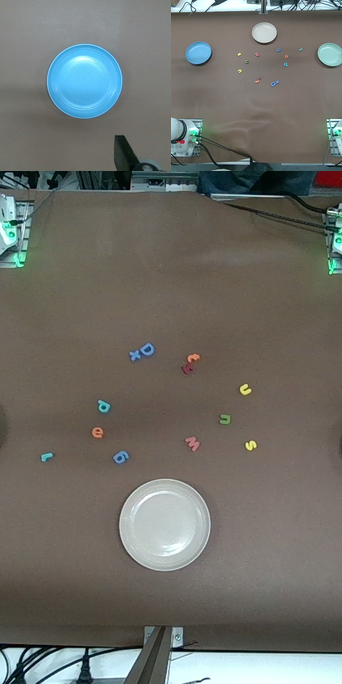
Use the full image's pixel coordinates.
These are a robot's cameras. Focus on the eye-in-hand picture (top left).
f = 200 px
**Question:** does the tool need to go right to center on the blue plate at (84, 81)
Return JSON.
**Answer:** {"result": true}

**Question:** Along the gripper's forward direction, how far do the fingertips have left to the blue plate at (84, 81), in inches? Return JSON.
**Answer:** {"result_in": 14.9}

